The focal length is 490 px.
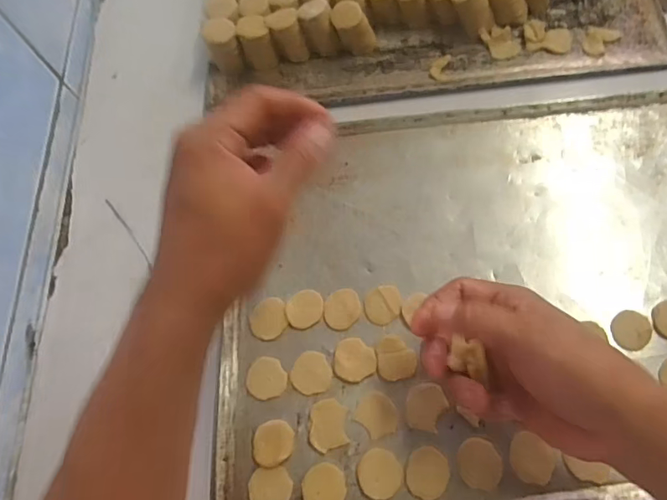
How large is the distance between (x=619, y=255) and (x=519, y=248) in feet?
0.263

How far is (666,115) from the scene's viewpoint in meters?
0.407

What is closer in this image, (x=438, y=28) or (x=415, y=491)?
(x=415, y=491)

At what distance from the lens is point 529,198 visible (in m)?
0.400

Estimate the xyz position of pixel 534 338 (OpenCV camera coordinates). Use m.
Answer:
(0.107, 0.047, 0.248)

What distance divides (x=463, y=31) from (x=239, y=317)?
34.7cm

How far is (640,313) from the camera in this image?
0.346 meters

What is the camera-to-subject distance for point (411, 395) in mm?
356

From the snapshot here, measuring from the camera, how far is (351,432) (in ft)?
1.152

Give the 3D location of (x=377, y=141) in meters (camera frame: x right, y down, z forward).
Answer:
(0.043, -0.098, 0.444)

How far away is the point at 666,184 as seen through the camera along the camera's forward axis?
0.383m

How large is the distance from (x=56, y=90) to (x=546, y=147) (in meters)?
0.453

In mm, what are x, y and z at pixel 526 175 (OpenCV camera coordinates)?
(169, -64, 407)

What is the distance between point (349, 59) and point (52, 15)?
0.283 meters

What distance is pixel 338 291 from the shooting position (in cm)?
39.8

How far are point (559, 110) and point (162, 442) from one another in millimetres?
405

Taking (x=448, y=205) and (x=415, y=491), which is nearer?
(x=415, y=491)

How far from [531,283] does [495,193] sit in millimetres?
83

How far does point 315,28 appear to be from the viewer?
1.564ft

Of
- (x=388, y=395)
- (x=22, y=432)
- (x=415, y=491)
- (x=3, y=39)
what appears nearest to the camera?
(x=415, y=491)

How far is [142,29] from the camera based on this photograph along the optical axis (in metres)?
0.571

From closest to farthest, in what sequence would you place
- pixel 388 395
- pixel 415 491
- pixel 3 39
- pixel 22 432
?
pixel 415 491, pixel 388 395, pixel 22 432, pixel 3 39
